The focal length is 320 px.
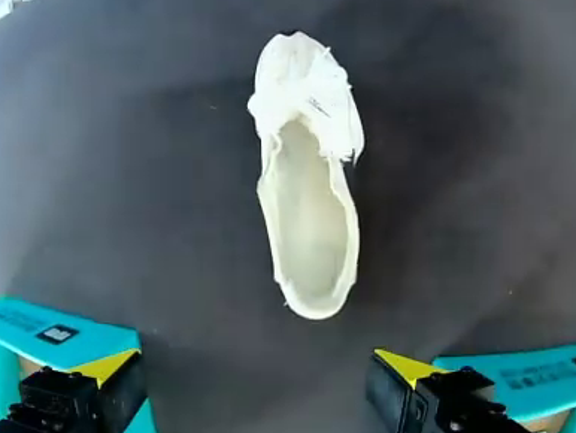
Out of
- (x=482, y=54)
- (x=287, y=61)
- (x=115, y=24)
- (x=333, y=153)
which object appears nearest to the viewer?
(x=333, y=153)

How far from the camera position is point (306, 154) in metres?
0.271

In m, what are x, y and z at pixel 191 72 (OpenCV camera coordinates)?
(-0.118, -0.185, 0.359)

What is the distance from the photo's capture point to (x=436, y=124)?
0.333 meters

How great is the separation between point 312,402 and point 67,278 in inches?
16.37

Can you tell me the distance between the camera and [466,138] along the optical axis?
1.080 ft

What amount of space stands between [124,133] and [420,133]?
37.4cm

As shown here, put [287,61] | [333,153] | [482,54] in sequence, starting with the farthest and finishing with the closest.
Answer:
[482,54]
[287,61]
[333,153]

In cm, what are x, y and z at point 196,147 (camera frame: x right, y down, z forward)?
(-11.0, -8.5, 36.5)

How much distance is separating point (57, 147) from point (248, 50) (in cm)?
32.7

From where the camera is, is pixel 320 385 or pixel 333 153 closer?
pixel 333 153

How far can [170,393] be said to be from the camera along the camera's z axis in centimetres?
39.8

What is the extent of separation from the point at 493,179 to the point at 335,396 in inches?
13.50

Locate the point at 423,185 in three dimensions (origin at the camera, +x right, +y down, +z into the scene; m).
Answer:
(0.156, -0.036, 0.340)

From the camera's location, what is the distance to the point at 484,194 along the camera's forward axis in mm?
331

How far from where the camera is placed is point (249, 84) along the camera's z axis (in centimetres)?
35.2

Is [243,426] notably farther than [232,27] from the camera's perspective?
Yes

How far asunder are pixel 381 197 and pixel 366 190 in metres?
0.019

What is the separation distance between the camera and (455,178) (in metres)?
0.334

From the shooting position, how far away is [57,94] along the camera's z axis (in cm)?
38.4

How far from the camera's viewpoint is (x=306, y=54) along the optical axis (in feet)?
0.923

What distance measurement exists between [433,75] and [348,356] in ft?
1.182
